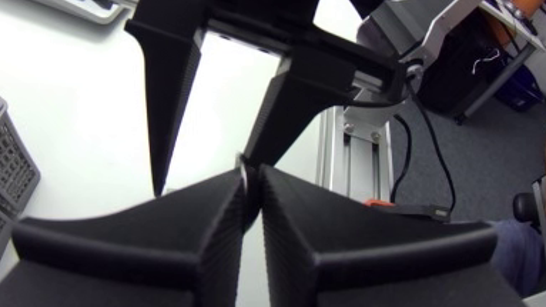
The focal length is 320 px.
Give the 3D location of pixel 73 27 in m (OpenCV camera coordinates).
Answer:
(-0.276, -0.162, 0.358)

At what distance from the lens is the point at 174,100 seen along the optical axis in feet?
0.426

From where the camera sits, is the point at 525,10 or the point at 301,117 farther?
the point at 525,10

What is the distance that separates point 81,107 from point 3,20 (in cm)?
22.0

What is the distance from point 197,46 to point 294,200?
0.282 feet

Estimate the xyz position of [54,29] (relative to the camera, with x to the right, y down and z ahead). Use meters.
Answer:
(-0.302, -0.158, 0.347)

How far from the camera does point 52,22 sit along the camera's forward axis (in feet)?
1.146

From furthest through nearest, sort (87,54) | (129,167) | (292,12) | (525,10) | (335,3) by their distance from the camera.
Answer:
(525,10) > (335,3) > (87,54) > (129,167) > (292,12)

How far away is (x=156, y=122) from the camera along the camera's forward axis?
134 mm

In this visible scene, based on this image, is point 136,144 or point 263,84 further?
point 263,84

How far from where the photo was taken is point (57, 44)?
0.338 metres

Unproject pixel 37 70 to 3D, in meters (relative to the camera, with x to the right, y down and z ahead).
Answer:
(-0.290, -0.089, 0.312)

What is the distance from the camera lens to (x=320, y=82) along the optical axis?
134 millimetres

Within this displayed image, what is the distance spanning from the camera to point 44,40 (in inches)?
13.14

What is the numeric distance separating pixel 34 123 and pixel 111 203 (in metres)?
0.131

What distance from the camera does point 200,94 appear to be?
0.381m

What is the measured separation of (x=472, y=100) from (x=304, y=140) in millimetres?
1721

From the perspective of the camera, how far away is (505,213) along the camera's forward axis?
1533mm

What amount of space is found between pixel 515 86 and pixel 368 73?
2.551m

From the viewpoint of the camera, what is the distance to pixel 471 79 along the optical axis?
1496mm

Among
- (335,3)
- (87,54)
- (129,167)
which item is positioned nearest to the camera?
(129,167)

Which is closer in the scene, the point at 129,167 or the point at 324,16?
the point at 129,167

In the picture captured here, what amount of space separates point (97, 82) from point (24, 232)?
357mm
